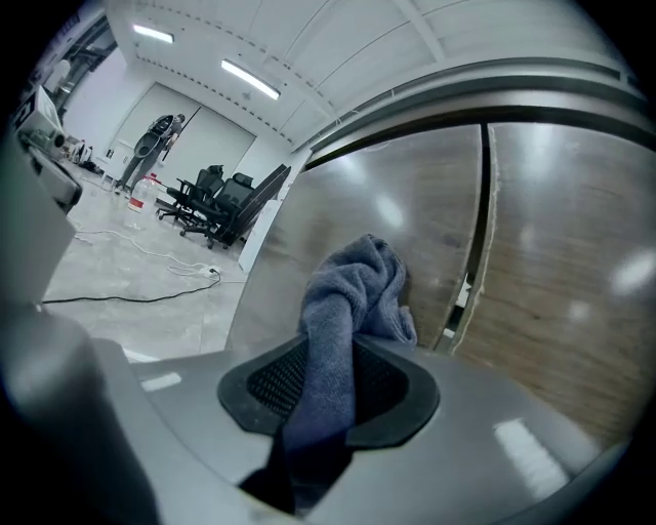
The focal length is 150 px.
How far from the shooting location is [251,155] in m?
2.870

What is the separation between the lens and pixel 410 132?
0.139 meters

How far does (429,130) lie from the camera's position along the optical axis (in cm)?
11.9

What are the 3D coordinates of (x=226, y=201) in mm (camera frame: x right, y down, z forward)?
(-1467, -796, 1781)

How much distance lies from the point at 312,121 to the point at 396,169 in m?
3.435

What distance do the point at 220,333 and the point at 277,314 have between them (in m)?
0.589

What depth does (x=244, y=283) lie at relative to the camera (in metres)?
1.182

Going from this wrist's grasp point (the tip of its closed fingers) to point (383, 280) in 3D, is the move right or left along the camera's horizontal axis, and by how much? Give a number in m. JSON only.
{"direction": "right", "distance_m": 0.042}

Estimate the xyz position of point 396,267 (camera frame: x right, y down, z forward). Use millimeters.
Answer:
(46, 6, 106)

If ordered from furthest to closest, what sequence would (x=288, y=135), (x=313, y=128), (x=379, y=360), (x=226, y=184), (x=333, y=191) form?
(x=288, y=135)
(x=313, y=128)
(x=226, y=184)
(x=333, y=191)
(x=379, y=360)

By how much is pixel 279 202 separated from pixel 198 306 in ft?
4.081

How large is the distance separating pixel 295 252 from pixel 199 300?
2.660 ft

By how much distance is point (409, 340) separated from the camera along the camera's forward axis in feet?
0.282

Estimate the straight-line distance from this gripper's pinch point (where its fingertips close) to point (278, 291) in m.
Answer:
0.125

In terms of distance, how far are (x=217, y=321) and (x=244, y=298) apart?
489mm

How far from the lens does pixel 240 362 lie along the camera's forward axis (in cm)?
5.4

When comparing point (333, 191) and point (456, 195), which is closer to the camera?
point (456, 195)

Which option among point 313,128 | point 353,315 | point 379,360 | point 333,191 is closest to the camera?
point 379,360

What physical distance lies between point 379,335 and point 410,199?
104 mm

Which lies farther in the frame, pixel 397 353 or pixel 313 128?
pixel 313 128

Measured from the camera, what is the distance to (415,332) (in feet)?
0.260

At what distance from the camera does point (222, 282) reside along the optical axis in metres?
0.985

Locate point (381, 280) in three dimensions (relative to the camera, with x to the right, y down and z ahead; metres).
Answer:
(0.033, 0.014, 0.101)

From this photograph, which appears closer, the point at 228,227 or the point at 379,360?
the point at 379,360

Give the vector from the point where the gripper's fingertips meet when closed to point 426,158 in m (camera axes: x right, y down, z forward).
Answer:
(0.091, -0.143, 0.003)

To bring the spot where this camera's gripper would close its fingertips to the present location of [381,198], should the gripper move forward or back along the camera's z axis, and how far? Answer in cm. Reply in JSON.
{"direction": "forward", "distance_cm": 2.7}

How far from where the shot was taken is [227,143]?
98.98 inches
